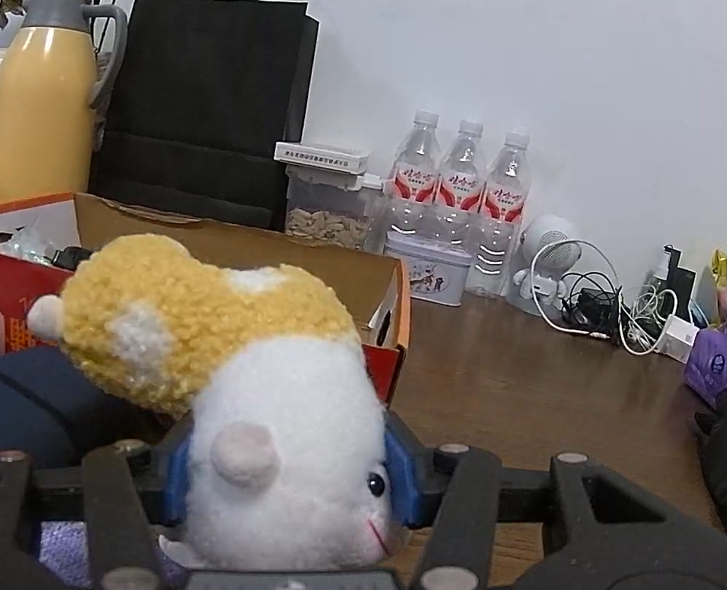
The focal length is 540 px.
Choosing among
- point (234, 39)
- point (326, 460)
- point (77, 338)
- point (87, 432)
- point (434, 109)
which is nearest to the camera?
point (326, 460)

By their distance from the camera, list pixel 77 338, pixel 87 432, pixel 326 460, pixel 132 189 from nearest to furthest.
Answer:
pixel 326 460, pixel 77 338, pixel 87 432, pixel 132 189

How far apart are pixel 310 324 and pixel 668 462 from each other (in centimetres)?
34.3

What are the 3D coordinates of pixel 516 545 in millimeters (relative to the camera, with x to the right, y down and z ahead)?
(77, 119, 235)

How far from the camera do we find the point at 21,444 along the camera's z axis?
16.7cm

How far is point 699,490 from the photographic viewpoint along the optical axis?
0.314m

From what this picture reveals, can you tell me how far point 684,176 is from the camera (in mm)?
709

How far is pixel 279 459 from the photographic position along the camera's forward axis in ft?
0.338

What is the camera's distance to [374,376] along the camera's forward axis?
25.4cm

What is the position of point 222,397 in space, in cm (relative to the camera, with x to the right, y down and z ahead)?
(-3.2, 2.4, 12.1)

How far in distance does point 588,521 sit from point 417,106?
28.03 inches

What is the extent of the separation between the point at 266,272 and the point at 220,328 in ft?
0.089

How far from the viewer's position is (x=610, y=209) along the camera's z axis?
732mm

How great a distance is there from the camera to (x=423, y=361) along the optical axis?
1.485ft

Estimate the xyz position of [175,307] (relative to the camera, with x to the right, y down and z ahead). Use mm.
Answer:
(-51, 3, 141)

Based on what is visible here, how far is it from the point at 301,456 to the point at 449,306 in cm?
55.0

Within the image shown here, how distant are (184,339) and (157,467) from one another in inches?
1.95

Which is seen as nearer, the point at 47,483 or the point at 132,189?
the point at 47,483

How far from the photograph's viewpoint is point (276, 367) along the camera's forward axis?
12.7 cm

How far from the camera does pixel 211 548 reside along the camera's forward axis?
0.315 ft

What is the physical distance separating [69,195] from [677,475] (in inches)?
22.71

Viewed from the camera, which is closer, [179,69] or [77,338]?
[77,338]
